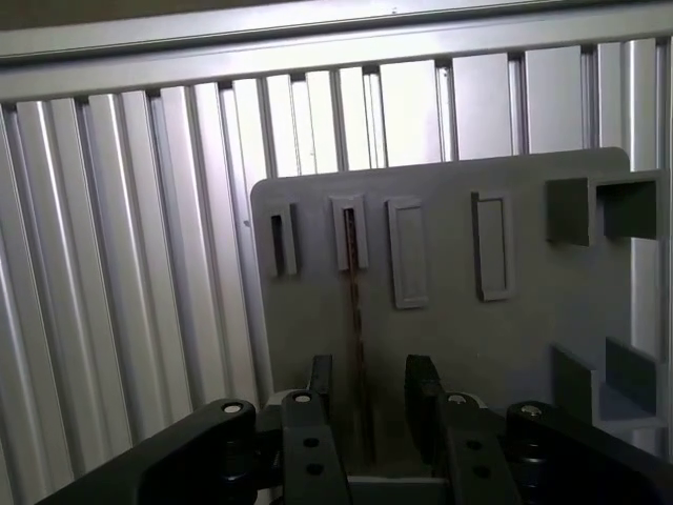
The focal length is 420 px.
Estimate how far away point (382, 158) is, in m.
0.228
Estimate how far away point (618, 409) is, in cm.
21.2
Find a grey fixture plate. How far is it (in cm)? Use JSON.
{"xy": [468, 284], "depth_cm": 23.0}
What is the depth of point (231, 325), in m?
0.241
